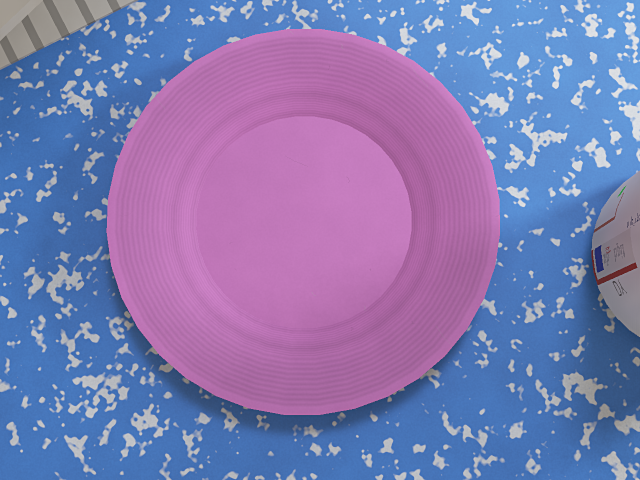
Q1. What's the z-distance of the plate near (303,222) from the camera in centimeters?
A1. Approximately 39.9 centimetres.

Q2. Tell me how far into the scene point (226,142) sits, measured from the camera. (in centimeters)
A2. I'd estimate 40.5 centimetres.

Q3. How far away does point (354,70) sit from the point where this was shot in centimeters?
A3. 40.2 centimetres from the camera.

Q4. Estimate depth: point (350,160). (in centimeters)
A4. I'd estimate 40.3 centimetres.

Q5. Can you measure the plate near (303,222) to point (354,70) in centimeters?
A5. Around 6.8 centimetres.

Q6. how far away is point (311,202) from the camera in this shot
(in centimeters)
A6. Close to 40.1 centimetres.

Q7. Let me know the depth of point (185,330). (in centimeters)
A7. I'd say 38.4 centimetres.

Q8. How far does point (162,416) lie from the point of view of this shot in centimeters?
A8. 39.1 centimetres or so.

